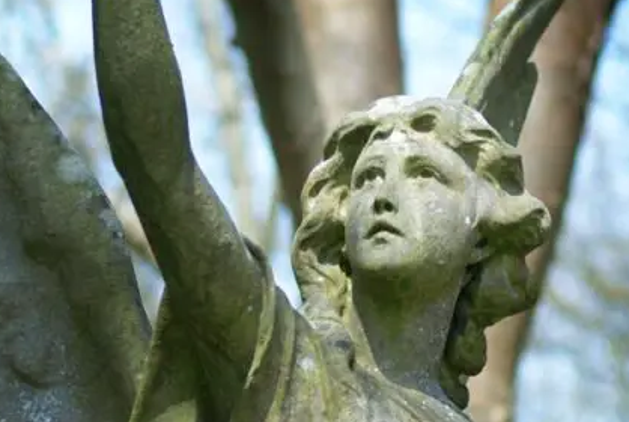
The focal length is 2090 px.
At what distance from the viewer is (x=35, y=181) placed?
11.4 ft

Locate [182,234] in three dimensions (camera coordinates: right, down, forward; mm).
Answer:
(-192, 34, 3047)

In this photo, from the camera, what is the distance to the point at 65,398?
348 cm

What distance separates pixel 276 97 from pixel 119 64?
11.8 ft

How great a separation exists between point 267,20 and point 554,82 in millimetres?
1064

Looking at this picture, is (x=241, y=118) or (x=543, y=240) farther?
(x=241, y=118)

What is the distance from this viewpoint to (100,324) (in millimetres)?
3483

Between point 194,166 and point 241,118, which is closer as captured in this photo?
point 194,166

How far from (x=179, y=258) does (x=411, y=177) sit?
57 centimetres

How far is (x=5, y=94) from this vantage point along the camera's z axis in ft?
11.4

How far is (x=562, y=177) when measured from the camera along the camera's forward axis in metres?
6.93

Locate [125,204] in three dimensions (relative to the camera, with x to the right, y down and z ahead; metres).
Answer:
(-0.92, -0.03, 10.15)

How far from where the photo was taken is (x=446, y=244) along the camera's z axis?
345 centimetres

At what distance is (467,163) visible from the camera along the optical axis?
11.8 feet

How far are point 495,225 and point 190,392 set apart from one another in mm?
640

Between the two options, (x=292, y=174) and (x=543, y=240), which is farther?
(x=292, y=174)

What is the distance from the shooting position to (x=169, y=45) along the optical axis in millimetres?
3037

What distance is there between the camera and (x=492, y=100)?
420 cm

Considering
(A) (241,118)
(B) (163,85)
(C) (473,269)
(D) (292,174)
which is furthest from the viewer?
(A) (241,118)

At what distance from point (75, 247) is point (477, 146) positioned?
0.72 metres

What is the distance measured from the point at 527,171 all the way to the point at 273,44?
0.98 meters

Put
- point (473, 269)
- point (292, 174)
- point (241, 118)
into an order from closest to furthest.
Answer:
1. point (473, 269)
2. point (292, 174)
3. point (241, 118)

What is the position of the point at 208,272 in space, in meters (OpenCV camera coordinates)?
(-0.16, 0.09, 3.07)
